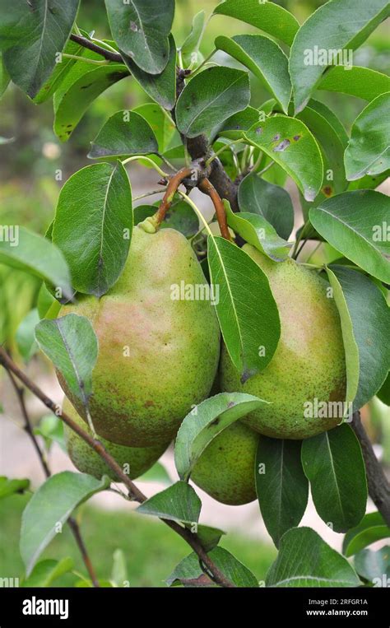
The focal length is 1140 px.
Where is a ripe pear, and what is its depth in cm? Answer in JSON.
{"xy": [150, 342], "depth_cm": 51.0}
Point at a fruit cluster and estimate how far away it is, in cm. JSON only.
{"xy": [192, 368], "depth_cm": 51.9}
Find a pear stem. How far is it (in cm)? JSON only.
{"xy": [217, 207], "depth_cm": 53.1}
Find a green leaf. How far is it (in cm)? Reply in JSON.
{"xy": [243, 307], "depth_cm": 51.2}
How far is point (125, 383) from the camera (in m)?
0.512
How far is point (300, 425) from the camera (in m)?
0.536
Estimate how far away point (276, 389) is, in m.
0.529
